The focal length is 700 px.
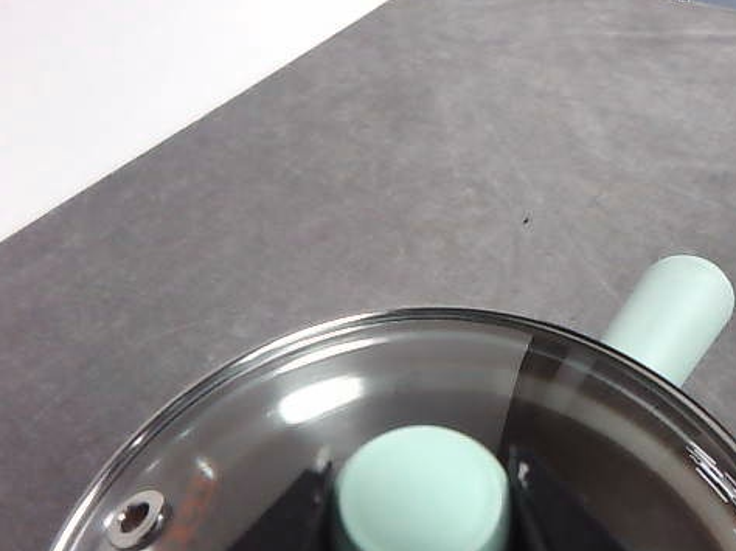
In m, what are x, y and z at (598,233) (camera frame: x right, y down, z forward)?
(0.145, -0.027, 0.435)

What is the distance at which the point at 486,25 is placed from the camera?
665mm

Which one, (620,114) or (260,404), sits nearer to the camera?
(260,404)

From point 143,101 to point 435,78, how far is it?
0.23 metres

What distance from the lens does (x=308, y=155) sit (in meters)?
0.53

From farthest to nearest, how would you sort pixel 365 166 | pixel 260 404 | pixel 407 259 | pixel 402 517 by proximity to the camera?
pixel 365 166
pixel 407 259
pixel 260 404
pixel 402 517

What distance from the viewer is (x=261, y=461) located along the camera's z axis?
17.9 cm

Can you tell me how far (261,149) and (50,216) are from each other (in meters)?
0.15

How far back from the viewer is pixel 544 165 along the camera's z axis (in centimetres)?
49.4

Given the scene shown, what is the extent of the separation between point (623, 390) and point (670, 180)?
1.096 feet

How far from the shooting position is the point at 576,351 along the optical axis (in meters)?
0.19

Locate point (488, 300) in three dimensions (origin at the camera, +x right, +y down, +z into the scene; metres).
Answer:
(0.069, 0.014, 0.402)

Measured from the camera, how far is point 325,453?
180 millimetres

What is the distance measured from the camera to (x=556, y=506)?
0.311ft

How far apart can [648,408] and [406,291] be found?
0.813ft

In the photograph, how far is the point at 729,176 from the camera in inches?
18.25

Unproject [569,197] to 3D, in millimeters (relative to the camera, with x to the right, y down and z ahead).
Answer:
(134, -52, 465)

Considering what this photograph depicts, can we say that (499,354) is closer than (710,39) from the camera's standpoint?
Yes

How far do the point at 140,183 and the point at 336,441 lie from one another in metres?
0.39

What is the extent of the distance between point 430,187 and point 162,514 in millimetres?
357

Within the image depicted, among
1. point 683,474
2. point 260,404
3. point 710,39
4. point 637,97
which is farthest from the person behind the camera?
point 710,39

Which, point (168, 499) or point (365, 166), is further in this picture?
point (365, 166)

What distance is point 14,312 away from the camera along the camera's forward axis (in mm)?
435
